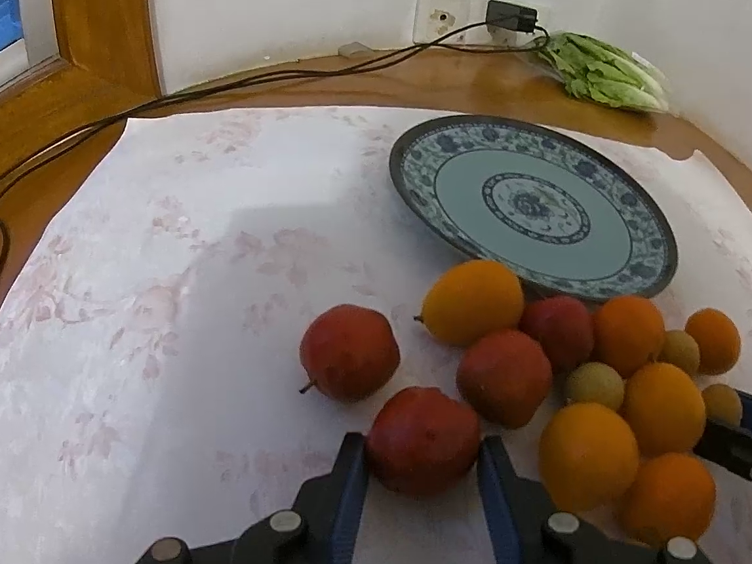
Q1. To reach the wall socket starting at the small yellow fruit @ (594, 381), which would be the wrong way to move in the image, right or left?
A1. right

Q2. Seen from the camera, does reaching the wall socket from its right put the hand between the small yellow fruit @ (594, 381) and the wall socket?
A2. yes

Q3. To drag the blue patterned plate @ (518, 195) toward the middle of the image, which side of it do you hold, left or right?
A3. left

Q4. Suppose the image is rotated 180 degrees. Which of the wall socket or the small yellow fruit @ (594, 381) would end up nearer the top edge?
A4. the small yellow fruit

